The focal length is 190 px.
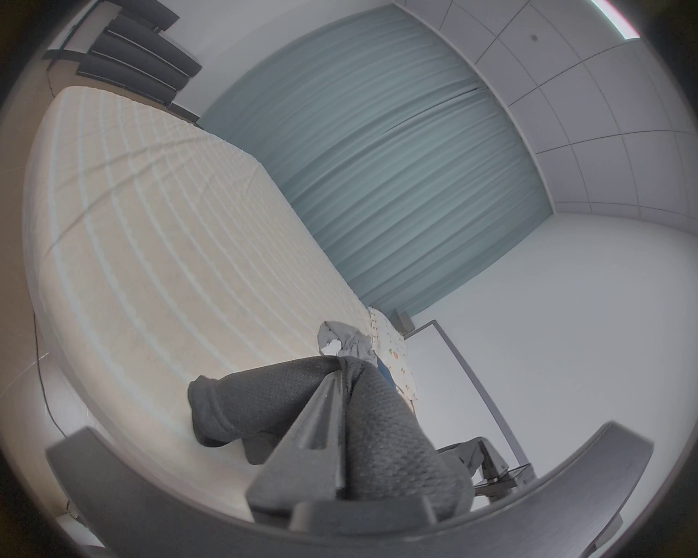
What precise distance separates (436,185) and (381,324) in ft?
4.527

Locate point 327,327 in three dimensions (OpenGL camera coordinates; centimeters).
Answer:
(-8.1, -19.1, -71.3)

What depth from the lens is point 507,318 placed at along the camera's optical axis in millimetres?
1108

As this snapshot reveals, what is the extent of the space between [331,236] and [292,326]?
4.357 ft

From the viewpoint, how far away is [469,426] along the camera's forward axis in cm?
69.3

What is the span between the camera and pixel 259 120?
4.817 feet

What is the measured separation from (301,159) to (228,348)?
1.799m

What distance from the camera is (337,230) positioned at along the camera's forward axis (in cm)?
176.0

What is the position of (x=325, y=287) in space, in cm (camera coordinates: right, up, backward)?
(-12.7, -5.0, -104.6)

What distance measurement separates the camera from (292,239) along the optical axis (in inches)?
39.90

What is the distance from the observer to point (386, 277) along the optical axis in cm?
186.4

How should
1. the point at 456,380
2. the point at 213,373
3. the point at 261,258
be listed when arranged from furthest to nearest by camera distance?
1. the point at 456,380
2. the point at 261,258
3. the point at 213,373

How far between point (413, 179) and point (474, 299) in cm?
124.7

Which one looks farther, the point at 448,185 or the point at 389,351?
the point at 448,185

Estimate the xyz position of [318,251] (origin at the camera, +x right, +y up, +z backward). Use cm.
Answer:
(-22.0, 19.5, -136.4)

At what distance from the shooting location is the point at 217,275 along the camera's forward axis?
0.407m

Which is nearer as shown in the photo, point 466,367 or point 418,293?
point 466,367

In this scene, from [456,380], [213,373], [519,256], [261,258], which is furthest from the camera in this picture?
[519,256]

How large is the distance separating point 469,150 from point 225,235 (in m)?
2.165

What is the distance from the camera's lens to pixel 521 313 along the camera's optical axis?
1.045 meters

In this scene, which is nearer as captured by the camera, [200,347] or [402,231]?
[200,347]

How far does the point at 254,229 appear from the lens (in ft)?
2.269

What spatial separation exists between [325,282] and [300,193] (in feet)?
3.501
